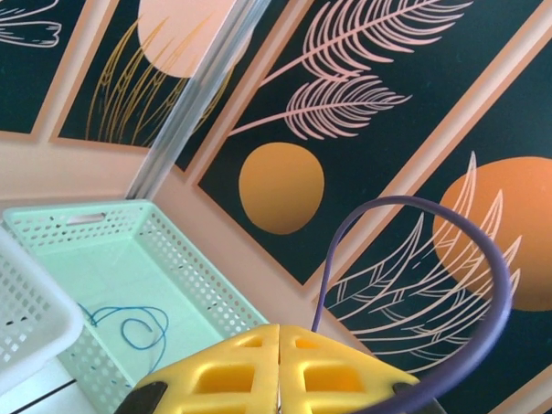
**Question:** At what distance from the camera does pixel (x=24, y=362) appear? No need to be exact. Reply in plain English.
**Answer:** Roughly 29 cm from the viewpoint.

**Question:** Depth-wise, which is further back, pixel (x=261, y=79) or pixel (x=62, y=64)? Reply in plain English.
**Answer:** It's pixel (x=261, y=79).

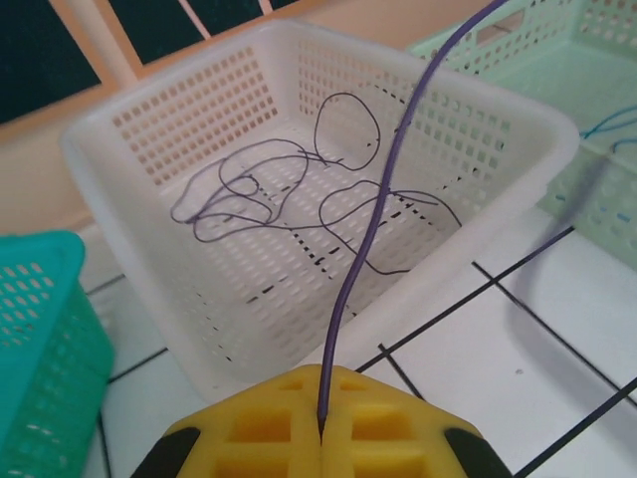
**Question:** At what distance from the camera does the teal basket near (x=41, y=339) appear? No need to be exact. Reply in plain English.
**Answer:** Roughly 21 cm from the viewpoint.

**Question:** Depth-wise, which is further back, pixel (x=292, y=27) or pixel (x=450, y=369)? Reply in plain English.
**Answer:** It's pixel (x=292, y=27).

